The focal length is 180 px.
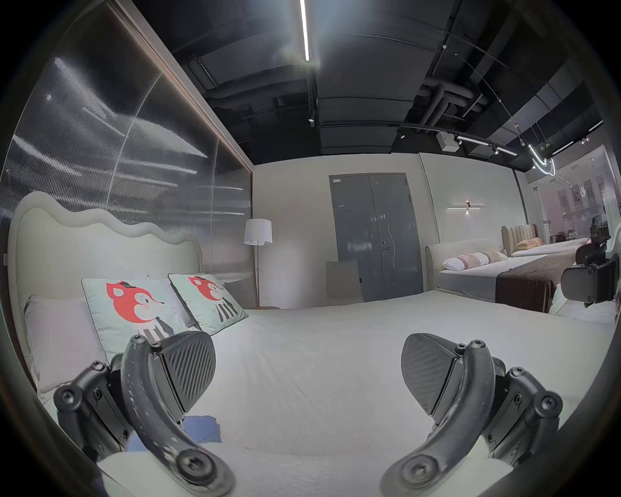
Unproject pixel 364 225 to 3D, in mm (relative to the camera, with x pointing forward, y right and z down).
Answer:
(2929, 885, -369)

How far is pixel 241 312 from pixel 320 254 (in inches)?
76.42

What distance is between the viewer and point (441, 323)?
2.062ft

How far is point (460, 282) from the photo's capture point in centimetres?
189.7

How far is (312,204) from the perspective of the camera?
3.006m

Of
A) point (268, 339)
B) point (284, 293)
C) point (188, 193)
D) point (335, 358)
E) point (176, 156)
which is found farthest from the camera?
point (284, 293)

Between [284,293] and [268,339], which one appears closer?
[268,339]

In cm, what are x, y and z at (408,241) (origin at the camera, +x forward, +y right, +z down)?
(286.2, 166.5, -11.8)

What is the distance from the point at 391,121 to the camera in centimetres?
216.2

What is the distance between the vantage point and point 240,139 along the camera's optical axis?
326.7cm

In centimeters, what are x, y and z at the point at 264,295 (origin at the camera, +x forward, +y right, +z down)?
(281.8, -74.6, 75.3)

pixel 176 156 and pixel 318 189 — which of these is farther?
pixel 318 189

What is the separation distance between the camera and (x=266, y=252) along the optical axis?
115.15 inches

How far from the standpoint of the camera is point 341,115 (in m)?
2.103

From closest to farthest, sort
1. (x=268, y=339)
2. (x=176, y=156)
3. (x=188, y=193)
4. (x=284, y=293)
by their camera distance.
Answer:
(x=268, y=339), (x=176, y=156), (x=188, y=193), (x=284, y=293)

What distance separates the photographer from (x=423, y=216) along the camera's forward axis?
2871 mm

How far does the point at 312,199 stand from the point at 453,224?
2.694m

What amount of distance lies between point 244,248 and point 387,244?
2.269 meters

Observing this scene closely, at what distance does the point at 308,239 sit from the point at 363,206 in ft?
3.530

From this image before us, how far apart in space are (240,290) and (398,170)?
3323 millimetres

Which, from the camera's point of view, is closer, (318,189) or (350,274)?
(350,274)

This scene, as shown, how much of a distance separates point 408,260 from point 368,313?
2260mm

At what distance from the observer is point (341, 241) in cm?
292.0
